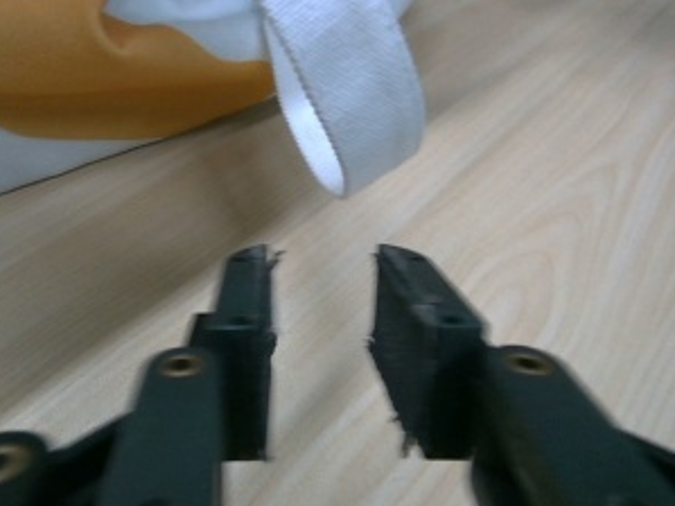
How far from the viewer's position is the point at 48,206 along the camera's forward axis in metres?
0.167

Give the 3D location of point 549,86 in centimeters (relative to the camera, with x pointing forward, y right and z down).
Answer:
(28.4, 11.7, -9.2)

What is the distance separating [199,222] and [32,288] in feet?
0.196

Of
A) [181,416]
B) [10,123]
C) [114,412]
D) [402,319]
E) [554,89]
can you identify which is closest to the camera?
[181,416]

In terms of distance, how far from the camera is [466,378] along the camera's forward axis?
0.072 m

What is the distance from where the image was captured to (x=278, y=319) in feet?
0.522

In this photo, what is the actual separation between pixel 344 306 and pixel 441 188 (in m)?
0.077

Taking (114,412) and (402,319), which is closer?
(402,319)

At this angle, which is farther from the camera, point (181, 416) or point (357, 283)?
point (357, 283)

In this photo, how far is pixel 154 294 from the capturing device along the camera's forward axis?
155 mm

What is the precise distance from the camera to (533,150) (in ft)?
0.803

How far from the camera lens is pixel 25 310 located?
142 mm

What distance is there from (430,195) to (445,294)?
0.440 ft

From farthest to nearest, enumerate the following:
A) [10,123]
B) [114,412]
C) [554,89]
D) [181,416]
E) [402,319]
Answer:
[554,89] → [10,123] → [114,412] → [402,319] → [181,416]

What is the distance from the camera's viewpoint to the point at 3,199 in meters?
0.165

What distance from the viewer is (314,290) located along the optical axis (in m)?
0.170

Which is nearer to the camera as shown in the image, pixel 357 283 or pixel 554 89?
pixel 357 283

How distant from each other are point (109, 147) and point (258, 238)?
2.75 inches

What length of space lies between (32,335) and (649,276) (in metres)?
0.225

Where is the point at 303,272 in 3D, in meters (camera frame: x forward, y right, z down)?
(0.173, -0.012, 0.007)

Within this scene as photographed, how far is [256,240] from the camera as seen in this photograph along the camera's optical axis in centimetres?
17.8

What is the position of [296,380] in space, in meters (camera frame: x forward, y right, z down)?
(0.148, -0.013, 0.039)

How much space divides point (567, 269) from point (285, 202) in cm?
11.3
